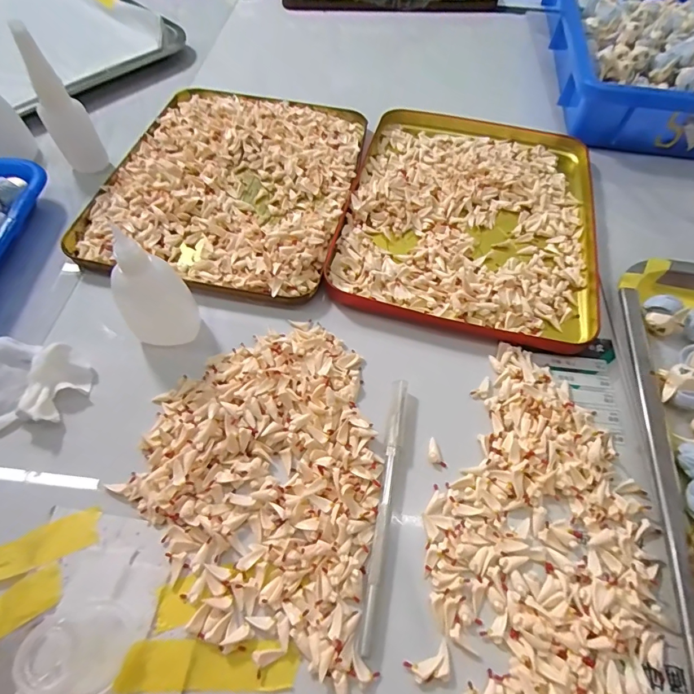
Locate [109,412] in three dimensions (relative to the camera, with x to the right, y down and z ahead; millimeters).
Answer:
(-153, 42, 274)

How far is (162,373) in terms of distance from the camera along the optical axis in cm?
29.4

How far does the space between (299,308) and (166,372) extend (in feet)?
0.339

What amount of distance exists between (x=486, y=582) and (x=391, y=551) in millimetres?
51

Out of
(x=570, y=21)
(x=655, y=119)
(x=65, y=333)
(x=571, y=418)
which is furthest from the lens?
(x=570, y=21)

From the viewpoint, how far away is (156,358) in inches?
11.58

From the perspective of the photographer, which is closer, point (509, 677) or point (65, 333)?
point (509, 677)

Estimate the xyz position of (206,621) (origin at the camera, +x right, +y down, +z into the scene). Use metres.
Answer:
(-0.069, 0.134, 0.208)

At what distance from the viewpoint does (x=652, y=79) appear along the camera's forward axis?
44.3cm

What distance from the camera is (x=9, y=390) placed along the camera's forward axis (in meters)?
0.267

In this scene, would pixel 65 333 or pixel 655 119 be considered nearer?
pixel 65 333

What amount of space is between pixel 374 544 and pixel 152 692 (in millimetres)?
121

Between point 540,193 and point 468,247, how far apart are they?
0.316 feet

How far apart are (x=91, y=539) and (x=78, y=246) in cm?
21.7

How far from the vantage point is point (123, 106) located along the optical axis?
441 millimetres

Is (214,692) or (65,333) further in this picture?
(65,333)

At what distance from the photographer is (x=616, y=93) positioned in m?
0.380

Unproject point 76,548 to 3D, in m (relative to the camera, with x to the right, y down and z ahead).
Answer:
(-0.142, 0.106, 0.223)

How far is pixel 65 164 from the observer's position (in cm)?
37.7

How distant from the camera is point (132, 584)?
0.214 meters

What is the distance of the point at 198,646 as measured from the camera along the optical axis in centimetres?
20.4

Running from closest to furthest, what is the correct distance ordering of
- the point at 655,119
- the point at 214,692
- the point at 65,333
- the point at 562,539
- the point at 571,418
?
the point at 214,692, the point at 562,539, the point at 571,418, the point at 65,333, the point at 655,119

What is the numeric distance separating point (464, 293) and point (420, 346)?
0.167 feet
